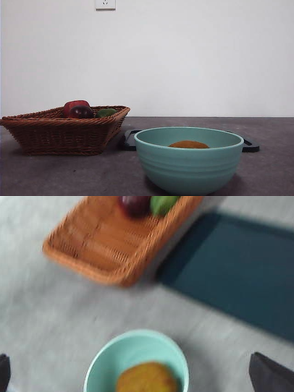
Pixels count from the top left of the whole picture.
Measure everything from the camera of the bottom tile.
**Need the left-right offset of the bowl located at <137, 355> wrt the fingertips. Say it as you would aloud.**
right nine millimetres

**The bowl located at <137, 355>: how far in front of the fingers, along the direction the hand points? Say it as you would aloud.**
two hundred forty-eight millimetres

